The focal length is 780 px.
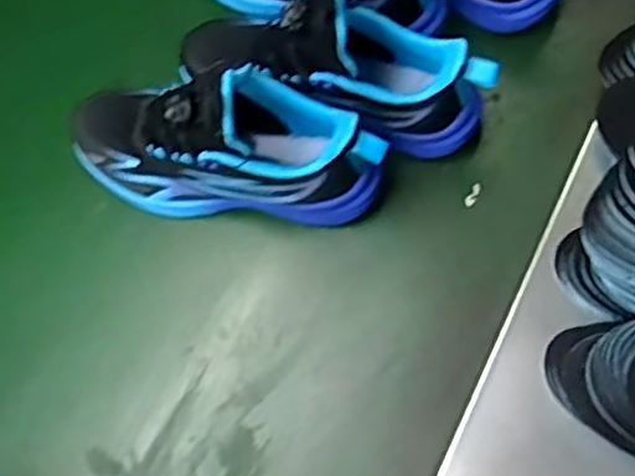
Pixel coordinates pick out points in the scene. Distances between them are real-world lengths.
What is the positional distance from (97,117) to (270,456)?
28.3 centimetres

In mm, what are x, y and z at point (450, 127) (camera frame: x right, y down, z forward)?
(101, -84, 577)

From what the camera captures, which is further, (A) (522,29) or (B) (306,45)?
(A) (522,29)

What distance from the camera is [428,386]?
0.558 metres

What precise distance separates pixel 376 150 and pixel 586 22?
0.787ft

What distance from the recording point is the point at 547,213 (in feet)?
1.915

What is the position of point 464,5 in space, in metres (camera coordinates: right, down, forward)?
(0.120, -0.189, 0.616)

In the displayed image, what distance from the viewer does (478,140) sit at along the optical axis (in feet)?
2.038

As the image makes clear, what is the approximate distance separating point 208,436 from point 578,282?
0.287 metres

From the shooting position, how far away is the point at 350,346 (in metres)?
0.575

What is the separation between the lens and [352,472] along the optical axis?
0.553 m

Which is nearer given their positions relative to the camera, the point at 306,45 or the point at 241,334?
the point at 306,45

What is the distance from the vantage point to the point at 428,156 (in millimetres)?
601

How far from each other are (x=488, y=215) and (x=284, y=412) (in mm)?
211

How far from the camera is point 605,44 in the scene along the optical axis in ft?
2.005

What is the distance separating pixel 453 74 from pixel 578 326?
0.198m

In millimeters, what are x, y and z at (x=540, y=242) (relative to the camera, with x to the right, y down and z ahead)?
(167, 3, 571)

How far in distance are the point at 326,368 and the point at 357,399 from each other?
0.108 ft

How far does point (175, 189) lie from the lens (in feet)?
1.972

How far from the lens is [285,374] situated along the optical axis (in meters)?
0.586

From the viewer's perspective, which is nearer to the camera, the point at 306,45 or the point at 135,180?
the point at 306,45
